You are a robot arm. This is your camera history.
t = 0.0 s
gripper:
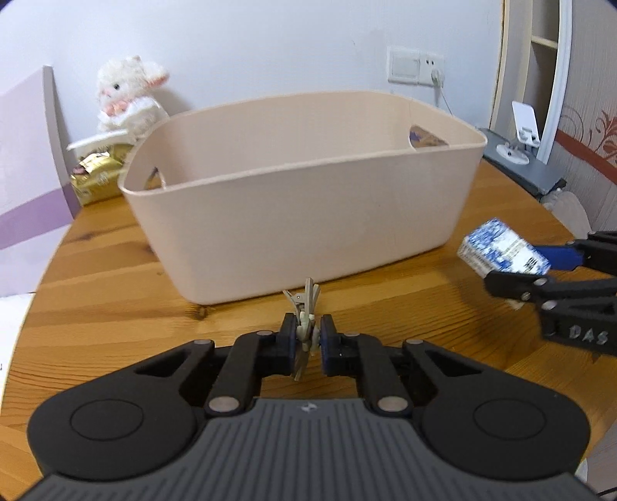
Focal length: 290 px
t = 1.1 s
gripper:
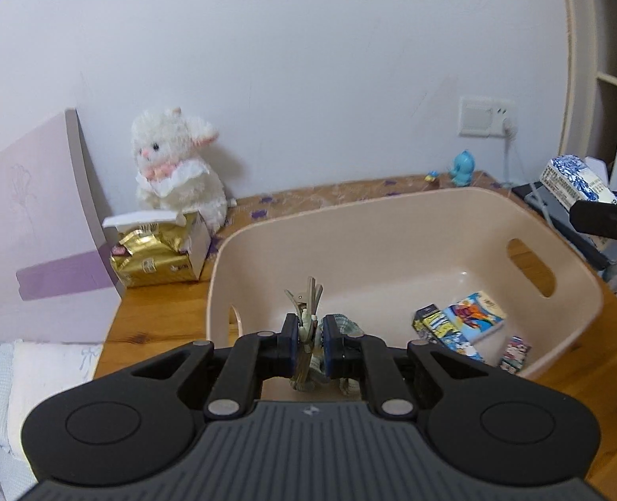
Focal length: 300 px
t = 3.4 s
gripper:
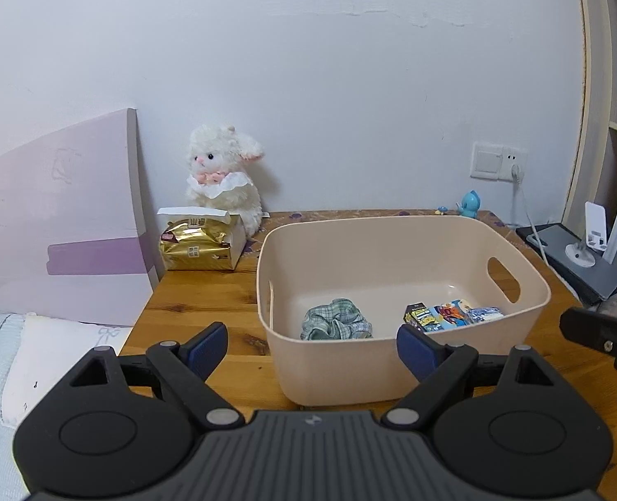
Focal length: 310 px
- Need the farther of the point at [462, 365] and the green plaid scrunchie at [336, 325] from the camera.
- The green plaid scrunchie at [336, 325]
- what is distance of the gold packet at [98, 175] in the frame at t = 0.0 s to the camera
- Around 14.3 inches
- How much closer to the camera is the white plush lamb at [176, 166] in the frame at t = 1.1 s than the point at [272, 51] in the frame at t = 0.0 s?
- 3.0 inches
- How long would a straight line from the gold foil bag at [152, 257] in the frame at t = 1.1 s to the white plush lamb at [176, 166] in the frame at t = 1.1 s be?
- Around 5.9 inches
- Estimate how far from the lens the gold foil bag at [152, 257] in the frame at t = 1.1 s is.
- Around 14.9 inches
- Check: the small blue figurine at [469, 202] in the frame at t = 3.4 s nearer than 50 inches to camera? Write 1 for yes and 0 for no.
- 1
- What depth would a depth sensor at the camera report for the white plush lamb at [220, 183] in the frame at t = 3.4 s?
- Around 21.7 inches
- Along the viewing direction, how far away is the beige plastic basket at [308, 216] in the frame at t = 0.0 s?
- Around 7.1 inches
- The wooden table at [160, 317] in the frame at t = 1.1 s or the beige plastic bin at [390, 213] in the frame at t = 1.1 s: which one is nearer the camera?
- The beige plastic bin
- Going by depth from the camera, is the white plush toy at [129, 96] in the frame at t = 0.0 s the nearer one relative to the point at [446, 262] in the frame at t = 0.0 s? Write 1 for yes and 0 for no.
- 0
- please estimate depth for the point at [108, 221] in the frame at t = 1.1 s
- Around 14.1 inches
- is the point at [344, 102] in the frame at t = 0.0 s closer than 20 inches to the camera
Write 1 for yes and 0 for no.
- 1
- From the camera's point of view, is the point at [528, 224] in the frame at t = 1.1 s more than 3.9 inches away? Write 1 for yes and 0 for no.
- 1
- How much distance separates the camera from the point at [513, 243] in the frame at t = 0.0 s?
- Around 6.9 inches
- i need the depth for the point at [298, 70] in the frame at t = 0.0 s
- Around 21.5 inches
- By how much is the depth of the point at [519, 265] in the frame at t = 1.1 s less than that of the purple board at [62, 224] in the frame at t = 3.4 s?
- 10.3 inches
